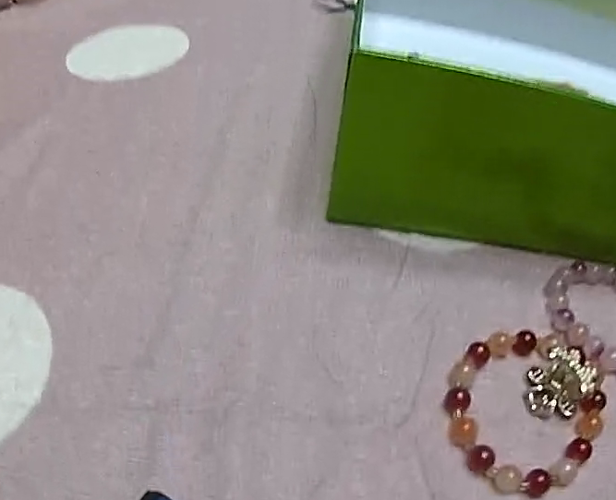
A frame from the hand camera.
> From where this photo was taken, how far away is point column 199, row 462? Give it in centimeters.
Around 14.9 centimeters
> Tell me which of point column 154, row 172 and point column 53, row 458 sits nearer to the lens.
Point column 53, row 458
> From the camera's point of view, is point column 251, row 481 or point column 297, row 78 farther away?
Point column 297, row 78
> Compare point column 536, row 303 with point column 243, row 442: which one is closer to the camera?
Point column 243, row 442
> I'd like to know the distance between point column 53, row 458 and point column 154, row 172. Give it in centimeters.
Around 12.5 centimeters
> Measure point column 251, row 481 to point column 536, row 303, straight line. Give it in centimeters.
Around 12.1 centimeters
